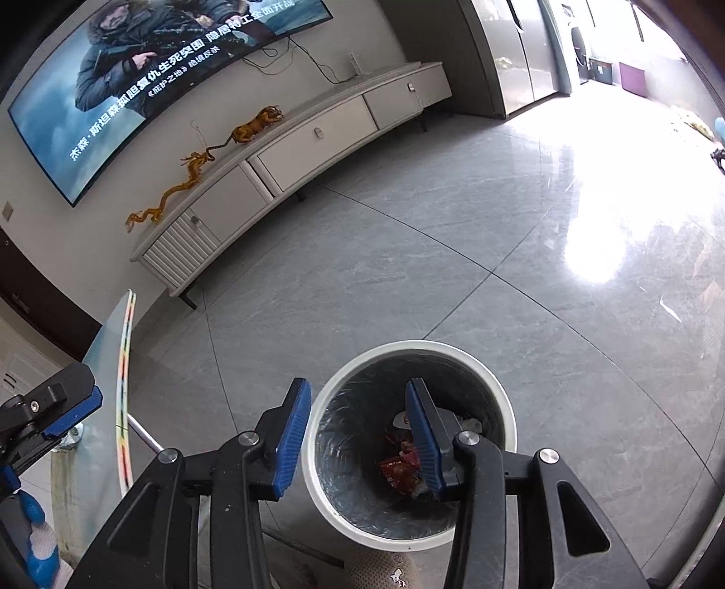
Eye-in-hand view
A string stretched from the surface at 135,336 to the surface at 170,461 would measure 177.1 cm.
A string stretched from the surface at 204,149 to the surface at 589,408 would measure 164.9 cm.
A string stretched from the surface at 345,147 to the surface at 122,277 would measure 132.4 cm.
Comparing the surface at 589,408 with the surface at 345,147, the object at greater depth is the surface at 345,147.
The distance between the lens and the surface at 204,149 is 99.2 cm.
